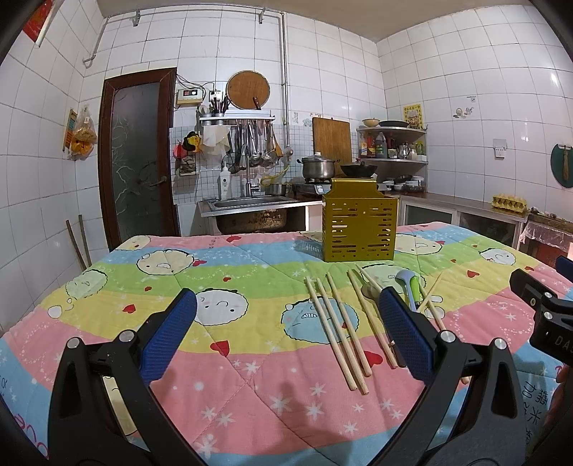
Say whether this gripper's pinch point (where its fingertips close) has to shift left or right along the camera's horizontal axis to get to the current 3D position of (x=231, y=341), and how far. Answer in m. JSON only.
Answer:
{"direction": "left", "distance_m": 0.062}

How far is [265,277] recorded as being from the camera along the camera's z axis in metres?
0.38

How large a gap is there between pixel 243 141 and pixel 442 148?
1861 mm

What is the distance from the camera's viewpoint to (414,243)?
48.1cm

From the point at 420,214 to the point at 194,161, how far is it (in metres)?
1.73

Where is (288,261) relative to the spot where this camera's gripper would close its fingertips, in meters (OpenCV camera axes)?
(0.004, 0.031, 0.312)

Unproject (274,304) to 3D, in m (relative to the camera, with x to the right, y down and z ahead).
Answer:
(-0.017, 0.106, 0.299)

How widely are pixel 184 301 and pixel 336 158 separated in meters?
2.09

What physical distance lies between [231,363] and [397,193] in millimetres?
1893

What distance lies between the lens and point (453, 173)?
5.298 ft

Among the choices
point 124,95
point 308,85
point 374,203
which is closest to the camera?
point 374,203

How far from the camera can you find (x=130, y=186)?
1381 mm

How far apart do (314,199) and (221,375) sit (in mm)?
1312

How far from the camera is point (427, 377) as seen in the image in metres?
0.05

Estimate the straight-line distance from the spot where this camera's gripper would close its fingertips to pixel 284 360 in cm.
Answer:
11.7

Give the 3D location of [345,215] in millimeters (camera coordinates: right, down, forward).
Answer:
(114, -26, 422)

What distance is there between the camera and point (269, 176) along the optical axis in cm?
174.8

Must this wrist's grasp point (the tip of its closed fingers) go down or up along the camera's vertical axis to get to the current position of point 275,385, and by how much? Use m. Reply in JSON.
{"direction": "down", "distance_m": 0.107}

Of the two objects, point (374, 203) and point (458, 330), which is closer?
point (458, 330)

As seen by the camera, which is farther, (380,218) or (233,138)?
(233,138)

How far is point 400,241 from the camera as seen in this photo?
1.650ft

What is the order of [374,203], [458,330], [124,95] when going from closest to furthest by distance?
[458,330] < [374,203] < [124,95]

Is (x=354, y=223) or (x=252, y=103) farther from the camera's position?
(x=252, y=103)

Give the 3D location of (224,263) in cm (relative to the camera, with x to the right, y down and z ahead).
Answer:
(-12.3, 7.0, 42.8)

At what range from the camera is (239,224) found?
127.3 centimetres

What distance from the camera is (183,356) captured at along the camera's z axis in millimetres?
189

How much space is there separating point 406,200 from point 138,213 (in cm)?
215.6
